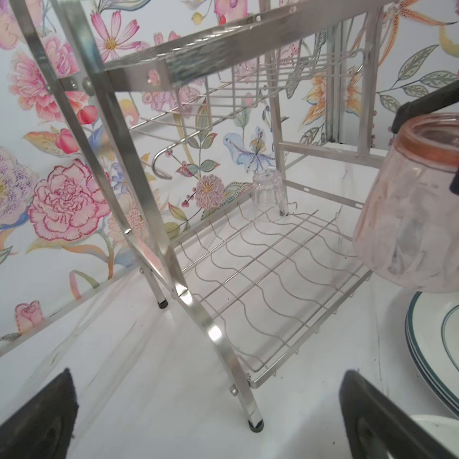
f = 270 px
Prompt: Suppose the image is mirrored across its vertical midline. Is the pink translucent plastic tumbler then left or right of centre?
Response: Left

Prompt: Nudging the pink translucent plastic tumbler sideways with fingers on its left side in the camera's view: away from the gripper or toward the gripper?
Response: Away from the gripper

